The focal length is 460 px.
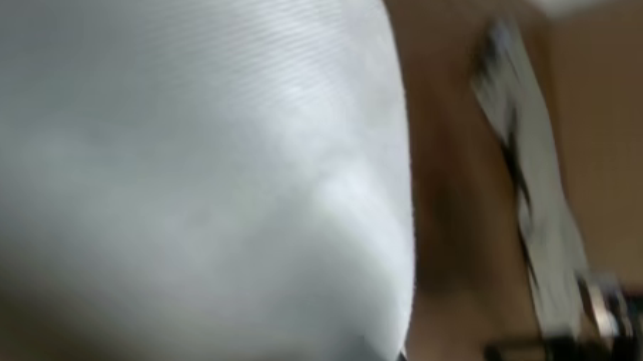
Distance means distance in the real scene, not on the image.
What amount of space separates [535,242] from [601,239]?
7.10 inches

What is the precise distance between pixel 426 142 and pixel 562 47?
56.1 centimetres

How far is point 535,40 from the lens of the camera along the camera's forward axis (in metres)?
0.88

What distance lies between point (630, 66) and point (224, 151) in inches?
38.12

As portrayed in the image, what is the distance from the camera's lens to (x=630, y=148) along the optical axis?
2.703 ft

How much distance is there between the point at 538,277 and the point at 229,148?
0.78 metres

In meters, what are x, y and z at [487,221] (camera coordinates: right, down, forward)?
(0.235, 0.057, 0.654)

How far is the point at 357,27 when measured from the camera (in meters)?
0.11

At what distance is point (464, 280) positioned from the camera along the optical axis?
586mm

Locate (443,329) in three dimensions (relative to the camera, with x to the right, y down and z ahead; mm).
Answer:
(142, 173, 536)

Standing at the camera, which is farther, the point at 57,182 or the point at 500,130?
the point at 500,130

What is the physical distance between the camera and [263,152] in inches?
3.84

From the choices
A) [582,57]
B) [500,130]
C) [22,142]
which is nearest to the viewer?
[22,142]

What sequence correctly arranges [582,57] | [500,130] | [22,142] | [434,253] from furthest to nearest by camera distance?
[582,57]
[500,130]
[434,253]
[22,142]

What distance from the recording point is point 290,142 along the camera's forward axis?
10.0cm

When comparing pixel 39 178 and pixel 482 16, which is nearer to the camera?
pixel 39 178

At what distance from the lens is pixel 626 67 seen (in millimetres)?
842

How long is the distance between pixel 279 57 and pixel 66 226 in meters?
0.05

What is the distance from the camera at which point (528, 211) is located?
73.7cm

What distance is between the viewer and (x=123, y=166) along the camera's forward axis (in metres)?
0.08

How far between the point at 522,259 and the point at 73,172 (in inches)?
30.19

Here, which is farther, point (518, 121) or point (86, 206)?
point (518, 121)

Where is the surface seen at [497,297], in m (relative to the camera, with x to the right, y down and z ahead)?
(0.249, 0.167, 0.653)
